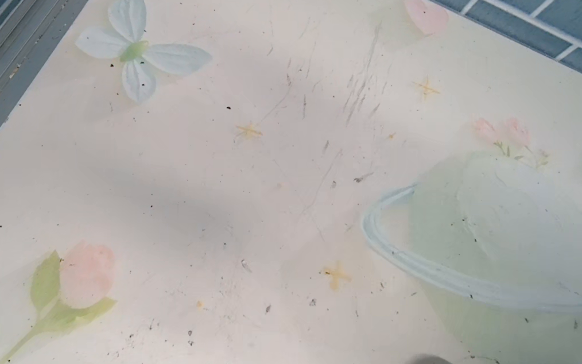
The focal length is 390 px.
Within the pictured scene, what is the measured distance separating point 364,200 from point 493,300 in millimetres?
131

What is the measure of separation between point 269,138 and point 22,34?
0.838 feet

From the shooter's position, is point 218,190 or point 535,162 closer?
point 218,190

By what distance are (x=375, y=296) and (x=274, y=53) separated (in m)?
0.23

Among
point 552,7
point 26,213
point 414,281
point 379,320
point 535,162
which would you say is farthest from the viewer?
point 552,7

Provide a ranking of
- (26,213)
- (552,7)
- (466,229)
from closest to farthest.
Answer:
(26,213)
(466,229)
(552,7)

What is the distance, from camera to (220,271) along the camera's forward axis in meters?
0.29

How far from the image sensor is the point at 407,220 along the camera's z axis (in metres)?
0.36

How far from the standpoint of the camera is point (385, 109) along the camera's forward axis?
406 millimetres

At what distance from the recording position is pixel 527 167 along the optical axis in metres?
0.44

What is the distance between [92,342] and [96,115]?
171mm

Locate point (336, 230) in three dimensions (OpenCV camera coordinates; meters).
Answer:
(0.034, 0.040, 0.336)

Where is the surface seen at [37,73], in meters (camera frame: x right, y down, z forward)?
(-0.218, -0.087, 0.299)

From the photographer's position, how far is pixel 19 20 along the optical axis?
347mm

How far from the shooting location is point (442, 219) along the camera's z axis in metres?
0.38

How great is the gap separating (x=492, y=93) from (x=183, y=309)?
1.256ft

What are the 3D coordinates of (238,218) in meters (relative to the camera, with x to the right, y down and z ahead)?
(-0.045, 0.029, 0.310)

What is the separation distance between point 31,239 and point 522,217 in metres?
0.43

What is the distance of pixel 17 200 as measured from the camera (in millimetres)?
254

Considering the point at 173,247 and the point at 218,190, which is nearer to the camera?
the point at 173,247

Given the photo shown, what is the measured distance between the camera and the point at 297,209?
331mm

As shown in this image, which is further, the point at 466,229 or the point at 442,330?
the point at 466,229

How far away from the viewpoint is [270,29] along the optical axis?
0.40 metres
